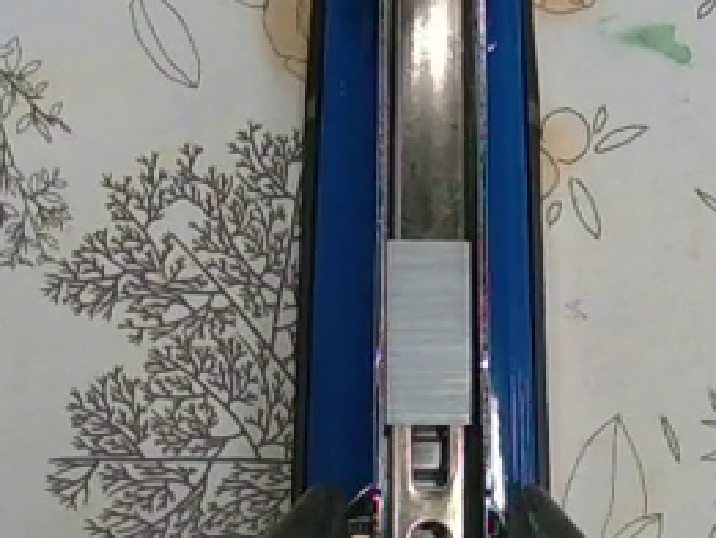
Need depth of the point at (305, 533) from the camera.
Answer: 0.118 m
What's the depth of the point at (116, 352) in this frame?
Answer: 0.180 m
I'd like the distance from the camera to the point at (486, 116).
Answer: 0.158 m
Which one's nearer, the point at (528, 476) or the point at (248, 59)?
Answer: The point at (528, 476)
Need depth of the point at (517, 229) from the camera.
Answer: 0.172 m
Between the point at (116, 352) and the point at (593, 457), what's the distance?
Answer: 0.080 m
depth from camera for the point at (593, 457)
Answer: 0.174 m
Give an estimate of the distance between the point at (486, 116) and the point at (517, 229).
Answer: 0.022 m
